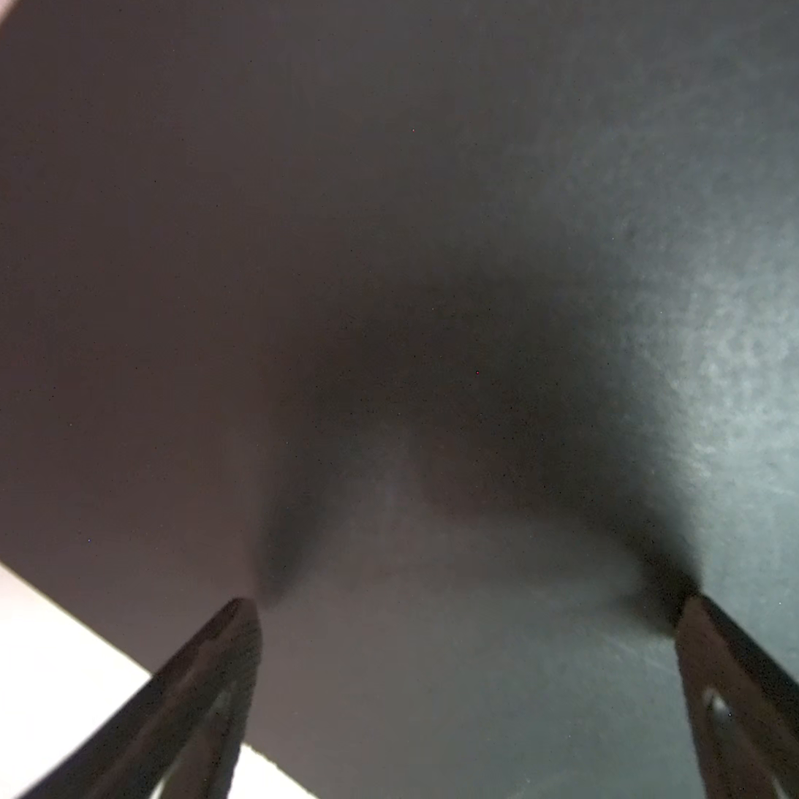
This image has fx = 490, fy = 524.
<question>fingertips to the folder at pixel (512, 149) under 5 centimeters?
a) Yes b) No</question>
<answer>b</answer>
